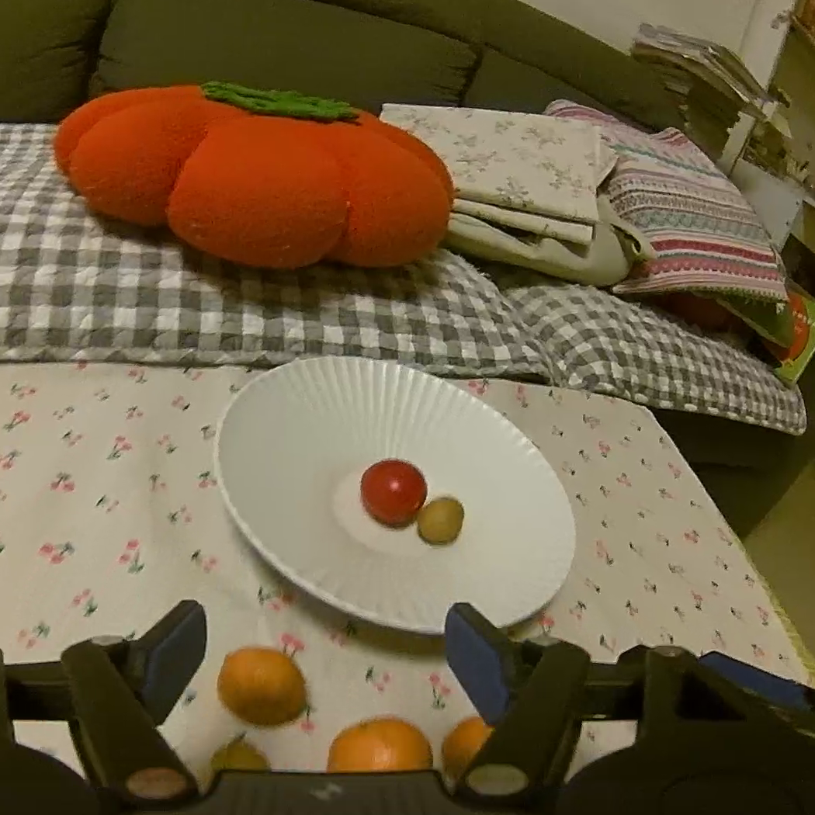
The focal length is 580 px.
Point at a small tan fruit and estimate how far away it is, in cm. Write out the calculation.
Location: (441, 520)
Endpoints: (440, 497), (440, 546)
Apparent span = 546 - 497 = 49 px
True span ~ 2.8 cm
Distance = focal length * true span / apparent span = 580 * 2.8 / 49 = 33.1 cm
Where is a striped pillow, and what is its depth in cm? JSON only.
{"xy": [684, 204], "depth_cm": 59.7}
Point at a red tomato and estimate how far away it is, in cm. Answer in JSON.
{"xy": [393, 491], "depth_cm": 32.1}
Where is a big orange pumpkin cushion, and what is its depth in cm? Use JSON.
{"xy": [257, 173], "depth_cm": 35.6}
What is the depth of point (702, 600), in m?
0.358
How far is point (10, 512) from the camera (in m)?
0.277
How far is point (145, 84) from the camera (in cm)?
67.4
